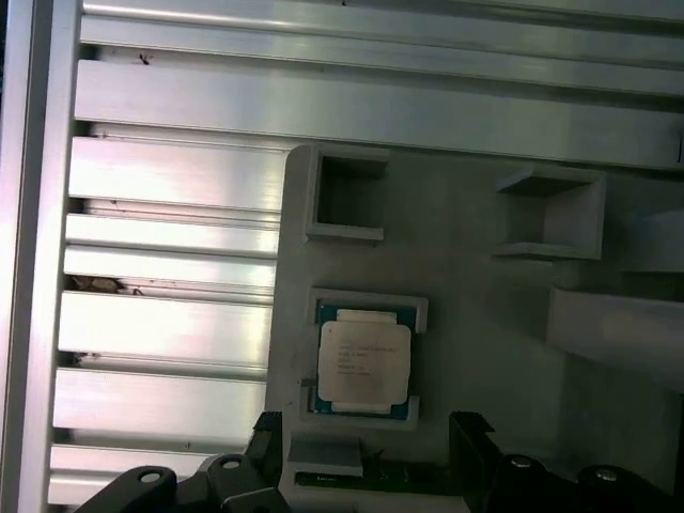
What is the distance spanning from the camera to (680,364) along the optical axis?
13.8cm

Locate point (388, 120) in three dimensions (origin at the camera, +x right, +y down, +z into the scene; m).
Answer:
(0.025, -0.074, 0.219)

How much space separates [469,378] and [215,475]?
6.02 inches

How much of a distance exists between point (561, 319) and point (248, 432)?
0.17m

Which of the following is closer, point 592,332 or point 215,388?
point 592,332

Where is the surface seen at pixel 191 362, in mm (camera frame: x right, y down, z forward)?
(-77, 52, 218)

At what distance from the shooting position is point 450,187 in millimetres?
214

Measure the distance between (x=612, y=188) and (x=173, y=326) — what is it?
23.9 centimetres

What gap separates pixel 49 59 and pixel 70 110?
3.0 centimetres

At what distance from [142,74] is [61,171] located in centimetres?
6.5

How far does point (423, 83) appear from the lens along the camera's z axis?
22.1cm

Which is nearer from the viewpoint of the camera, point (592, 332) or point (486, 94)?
point (592, 332)

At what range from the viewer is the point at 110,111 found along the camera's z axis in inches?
8.48

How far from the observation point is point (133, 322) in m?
0.22

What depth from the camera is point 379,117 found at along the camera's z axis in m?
0.22

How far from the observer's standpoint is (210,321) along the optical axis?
21.8 centimetres

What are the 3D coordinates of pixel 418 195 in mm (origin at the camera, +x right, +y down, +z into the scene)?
(39, -34, 213)

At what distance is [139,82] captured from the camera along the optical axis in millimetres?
216

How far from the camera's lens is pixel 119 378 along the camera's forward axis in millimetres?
217

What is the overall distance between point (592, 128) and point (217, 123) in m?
0.20

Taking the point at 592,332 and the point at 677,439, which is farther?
the point at 677,439
